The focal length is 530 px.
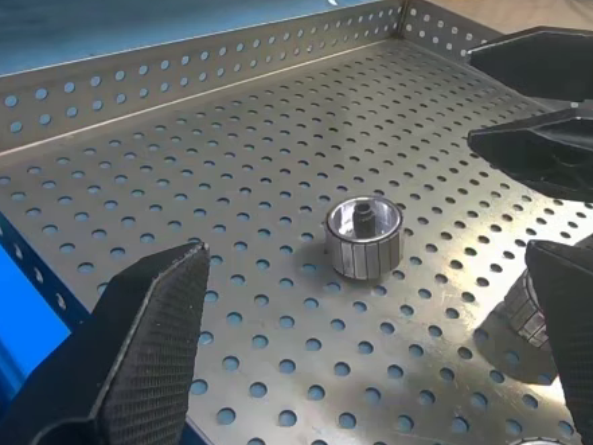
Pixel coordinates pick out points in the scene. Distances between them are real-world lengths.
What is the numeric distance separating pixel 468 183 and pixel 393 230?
0.111 meters

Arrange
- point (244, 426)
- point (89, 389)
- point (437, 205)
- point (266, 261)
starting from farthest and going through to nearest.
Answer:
point (437, 205)
point (266, 261)
point (244, 426)
point (89, 389)

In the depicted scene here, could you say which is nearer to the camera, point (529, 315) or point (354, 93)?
point (529, 315)

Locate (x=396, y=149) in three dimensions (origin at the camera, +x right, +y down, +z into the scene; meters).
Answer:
(0.063, -0.046, 0.329)

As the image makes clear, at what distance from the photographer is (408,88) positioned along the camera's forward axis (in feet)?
1.324

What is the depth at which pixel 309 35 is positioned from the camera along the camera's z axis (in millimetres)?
392

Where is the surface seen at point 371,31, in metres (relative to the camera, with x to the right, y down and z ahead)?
(0.065, -0.165, 0.451)

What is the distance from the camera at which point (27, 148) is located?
0.904ft

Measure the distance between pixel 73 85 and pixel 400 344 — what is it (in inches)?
8.40

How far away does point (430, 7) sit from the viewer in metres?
0.457

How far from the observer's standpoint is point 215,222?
25.3cm

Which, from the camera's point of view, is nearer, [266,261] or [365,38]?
[266,261]

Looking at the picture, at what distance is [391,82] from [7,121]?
267 millimetres

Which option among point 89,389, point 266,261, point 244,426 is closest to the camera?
point 89,389

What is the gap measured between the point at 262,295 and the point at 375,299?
0.162 ft

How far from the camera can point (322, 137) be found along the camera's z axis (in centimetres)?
32.8

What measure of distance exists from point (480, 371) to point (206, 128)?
0.659 ft

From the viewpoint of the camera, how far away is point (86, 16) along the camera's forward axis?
1.348 ft

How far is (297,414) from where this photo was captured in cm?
18.4

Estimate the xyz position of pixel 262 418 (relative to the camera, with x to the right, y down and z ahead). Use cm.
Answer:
(-1.1, 6.7, 18.1)

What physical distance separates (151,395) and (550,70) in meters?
0.201

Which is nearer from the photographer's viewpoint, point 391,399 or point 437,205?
point 391,399

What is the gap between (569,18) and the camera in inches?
25.06
